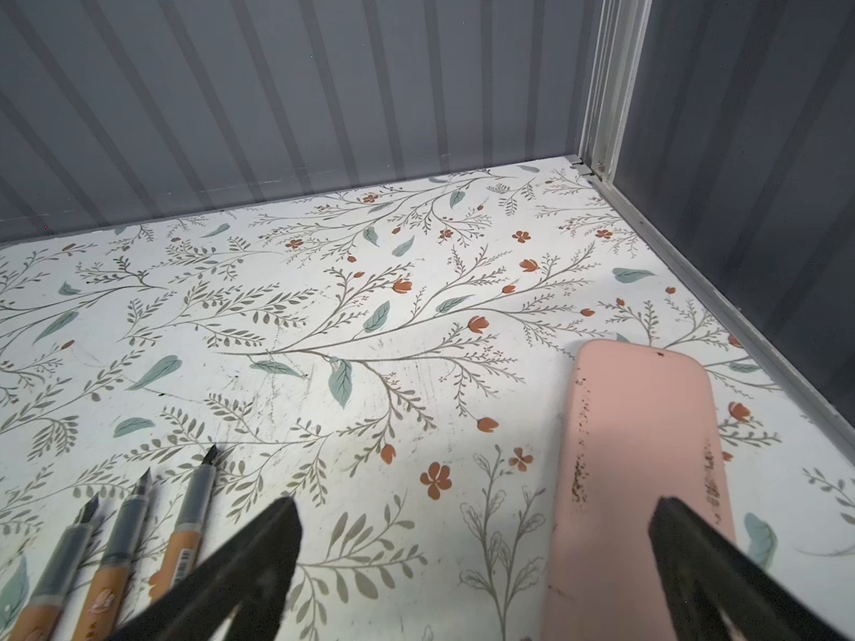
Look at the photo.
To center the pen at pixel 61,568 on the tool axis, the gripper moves 18.6 cm left and 7.7 cm down.
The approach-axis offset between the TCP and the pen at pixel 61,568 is 3.1 cm.
